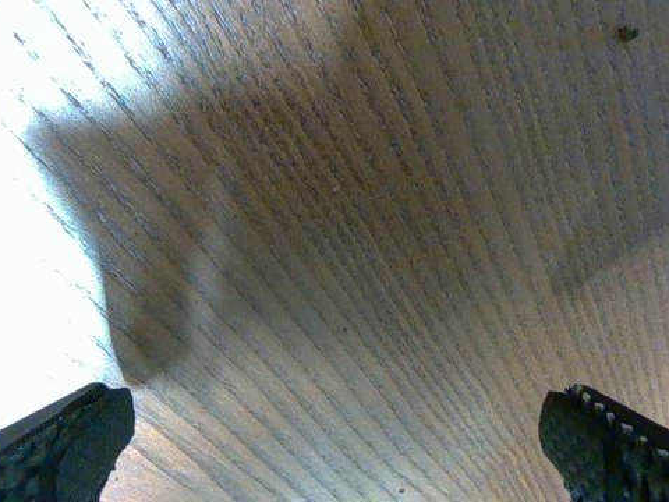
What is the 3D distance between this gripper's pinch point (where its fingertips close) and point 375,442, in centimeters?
4.5

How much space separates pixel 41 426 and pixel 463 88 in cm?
9.3

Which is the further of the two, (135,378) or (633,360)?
(633,360)

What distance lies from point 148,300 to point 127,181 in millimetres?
26

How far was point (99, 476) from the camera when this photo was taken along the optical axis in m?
0.09

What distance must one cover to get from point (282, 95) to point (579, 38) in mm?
56

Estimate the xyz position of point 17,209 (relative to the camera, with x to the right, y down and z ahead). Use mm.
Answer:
(-57, -7, 81)

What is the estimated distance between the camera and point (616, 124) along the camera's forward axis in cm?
9.3

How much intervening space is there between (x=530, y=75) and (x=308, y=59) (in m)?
0.04

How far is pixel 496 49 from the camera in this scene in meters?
0.08

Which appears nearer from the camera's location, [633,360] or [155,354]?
[155,354]

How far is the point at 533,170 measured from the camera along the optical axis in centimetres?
9.5

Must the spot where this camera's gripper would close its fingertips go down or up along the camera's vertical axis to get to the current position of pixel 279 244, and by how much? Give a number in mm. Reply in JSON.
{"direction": "up", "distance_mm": 35}

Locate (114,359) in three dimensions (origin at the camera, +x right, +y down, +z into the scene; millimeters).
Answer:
(-49, 24, 101)

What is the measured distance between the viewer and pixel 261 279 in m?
0.10

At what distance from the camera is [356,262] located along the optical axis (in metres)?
0.10

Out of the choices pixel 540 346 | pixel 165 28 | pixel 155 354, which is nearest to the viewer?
pixel 165 28

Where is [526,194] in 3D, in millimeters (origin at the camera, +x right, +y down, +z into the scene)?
(42, -12, 98)

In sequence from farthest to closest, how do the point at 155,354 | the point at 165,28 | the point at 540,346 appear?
the point at 540,346, the point at 155,354, the point at 165,28

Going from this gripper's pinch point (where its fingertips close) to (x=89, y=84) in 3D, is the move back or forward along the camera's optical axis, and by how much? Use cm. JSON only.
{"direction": "back", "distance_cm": 2.3}

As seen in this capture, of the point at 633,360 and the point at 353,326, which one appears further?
the point at 633,360

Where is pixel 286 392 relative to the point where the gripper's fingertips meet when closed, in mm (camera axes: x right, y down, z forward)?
(-12, 2, 20)

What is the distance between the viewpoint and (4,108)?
0.07 meters

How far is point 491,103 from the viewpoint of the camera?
8.6 cm

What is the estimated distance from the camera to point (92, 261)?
8.8 cm

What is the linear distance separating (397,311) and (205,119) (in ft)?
0.20

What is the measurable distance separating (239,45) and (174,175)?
25mm
